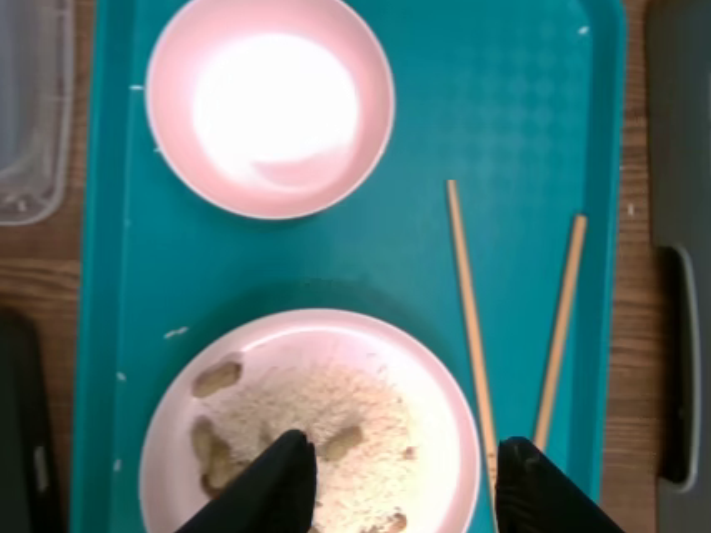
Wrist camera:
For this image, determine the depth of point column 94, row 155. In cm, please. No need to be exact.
The camera is 30 cm from point column 94, row 155.
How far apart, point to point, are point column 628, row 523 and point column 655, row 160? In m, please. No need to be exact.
I'd say 0.24 m.
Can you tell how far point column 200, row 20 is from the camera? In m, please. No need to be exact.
Somewhere near 0.27 m.
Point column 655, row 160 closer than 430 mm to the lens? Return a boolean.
True
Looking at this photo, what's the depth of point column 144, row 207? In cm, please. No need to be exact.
The camera is 32 cm from point column 144, row 207.
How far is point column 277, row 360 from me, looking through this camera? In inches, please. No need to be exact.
Approximately 12 in.
